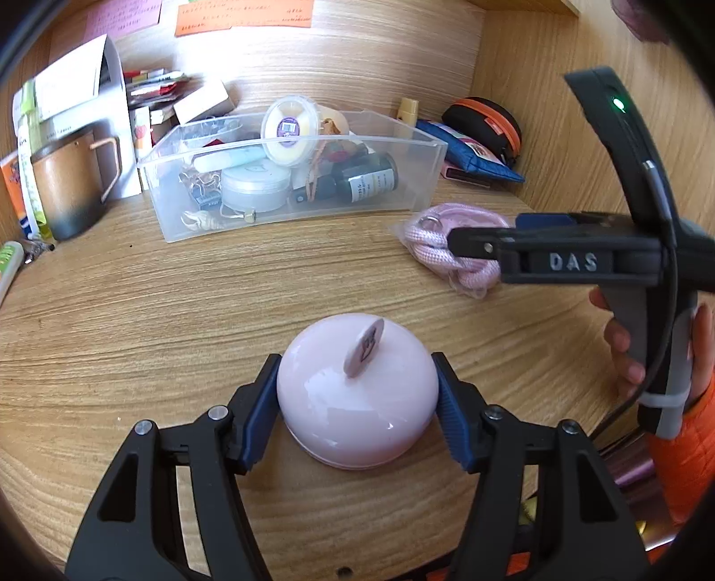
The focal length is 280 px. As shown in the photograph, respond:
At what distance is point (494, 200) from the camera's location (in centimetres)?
34.6

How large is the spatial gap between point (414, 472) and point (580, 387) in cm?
13.2

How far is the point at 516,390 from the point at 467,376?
3.3cm

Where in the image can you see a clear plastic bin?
(429, 148)

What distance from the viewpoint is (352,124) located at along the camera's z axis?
31.9 centimetres

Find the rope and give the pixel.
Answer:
(452,224)

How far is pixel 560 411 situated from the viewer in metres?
0.12

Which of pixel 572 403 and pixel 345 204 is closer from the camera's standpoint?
pixel 572 403

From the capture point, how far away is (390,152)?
20.5 cm

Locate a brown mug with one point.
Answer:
[67,188]

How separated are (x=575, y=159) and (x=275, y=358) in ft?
1.41

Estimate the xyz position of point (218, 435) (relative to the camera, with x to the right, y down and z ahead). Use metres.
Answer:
(-0.040, 0.042, 0.063)

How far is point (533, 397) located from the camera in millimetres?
127

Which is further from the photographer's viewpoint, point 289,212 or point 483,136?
point 483,136

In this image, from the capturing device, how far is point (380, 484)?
0.299 ft

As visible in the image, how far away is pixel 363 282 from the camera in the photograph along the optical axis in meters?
0.18

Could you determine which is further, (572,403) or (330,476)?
(572,403)

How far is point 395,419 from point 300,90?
451mm

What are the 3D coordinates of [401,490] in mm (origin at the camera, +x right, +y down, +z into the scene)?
(18, 83, 89)

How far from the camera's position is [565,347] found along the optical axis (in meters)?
0.16
